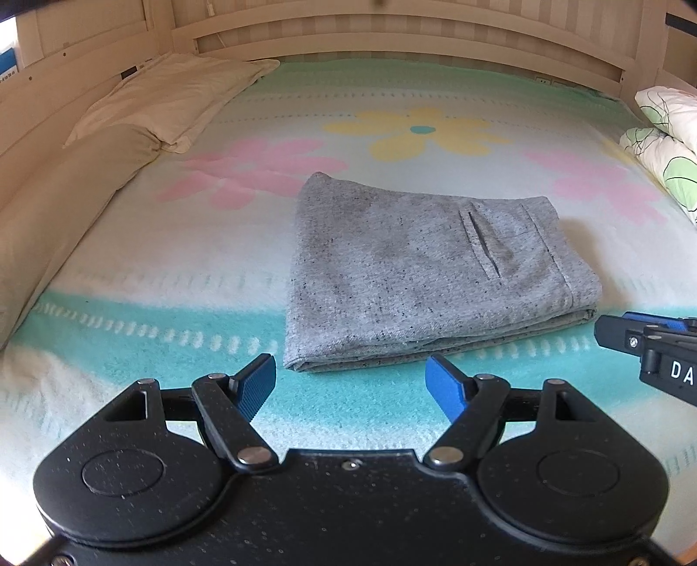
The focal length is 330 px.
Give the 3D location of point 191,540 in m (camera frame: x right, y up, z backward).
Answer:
(-0.027, -0.042, -0.037)

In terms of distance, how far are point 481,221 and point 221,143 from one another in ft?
1.195

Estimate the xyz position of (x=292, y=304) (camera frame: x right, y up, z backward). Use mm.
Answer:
(-41, -9, -217)

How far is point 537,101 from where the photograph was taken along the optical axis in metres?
0.495

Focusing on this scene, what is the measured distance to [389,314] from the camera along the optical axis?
21.0cm

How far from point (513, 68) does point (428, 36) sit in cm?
27.5

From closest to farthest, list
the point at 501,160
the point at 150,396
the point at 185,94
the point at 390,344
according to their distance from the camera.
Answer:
1. the point at 150,396
2. the point at 390,344
3. the point at 501,160
4. the point at 185,94

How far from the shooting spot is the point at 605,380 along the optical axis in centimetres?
17.4

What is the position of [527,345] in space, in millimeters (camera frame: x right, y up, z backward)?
(125, -39, -210)

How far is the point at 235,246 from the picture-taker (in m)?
0.272

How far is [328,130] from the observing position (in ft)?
1.322

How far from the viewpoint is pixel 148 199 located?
335 mm

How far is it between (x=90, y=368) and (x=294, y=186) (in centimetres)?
26.6

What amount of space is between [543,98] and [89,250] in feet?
2.719

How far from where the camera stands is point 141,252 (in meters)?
0.276

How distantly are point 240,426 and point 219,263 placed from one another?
0.717 feet

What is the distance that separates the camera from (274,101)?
498mm

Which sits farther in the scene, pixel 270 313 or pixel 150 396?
pixel 270 313

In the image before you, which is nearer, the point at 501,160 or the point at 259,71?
the point at 501,160

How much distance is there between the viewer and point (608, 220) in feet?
0.898

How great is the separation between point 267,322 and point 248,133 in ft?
1.064

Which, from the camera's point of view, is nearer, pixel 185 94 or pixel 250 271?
pixel 250 271

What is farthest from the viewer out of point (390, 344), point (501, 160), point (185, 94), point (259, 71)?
point (259, 71)
